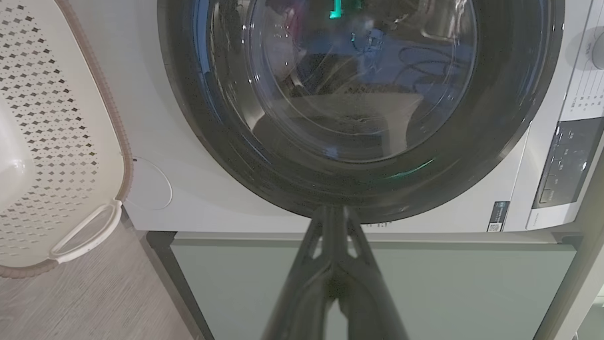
Query: Is the point at 506,179 nearer the camera than the door near 517,78, or is it the reverse?
Result: I'd say the door near 517,78.
Query: The point at 506,179 from the door near 517,78, distance (centimeters)? Round it.
Result: approx 17 cm
Query: the depth at the point at 469,187 (centimeters)? Round it.
Result: Roughly 45 cm.
Query: What is the depth value of the point at 78,204 (centimeters)? Round it.
Result: Roughly 47 cm from the viewpoint.
Query: does the point at 128,92 sit further than 40 cm away from the lens
Result: Yes.
